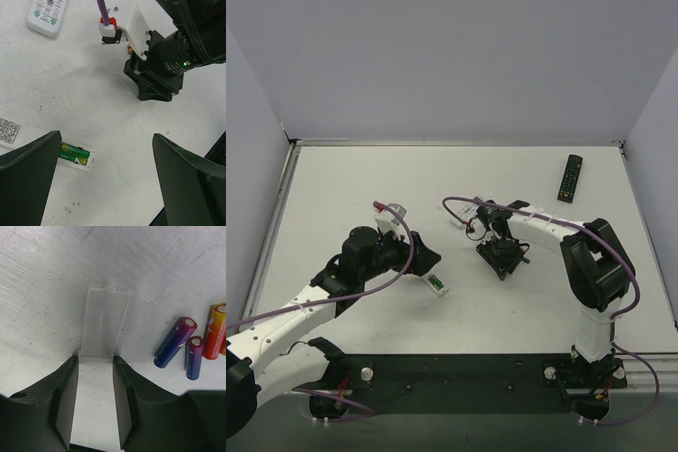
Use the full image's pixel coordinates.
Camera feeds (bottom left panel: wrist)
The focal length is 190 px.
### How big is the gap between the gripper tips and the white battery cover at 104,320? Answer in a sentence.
Measured from the fingertips, the white battery cover at 104,320 is 4.2 cm away.

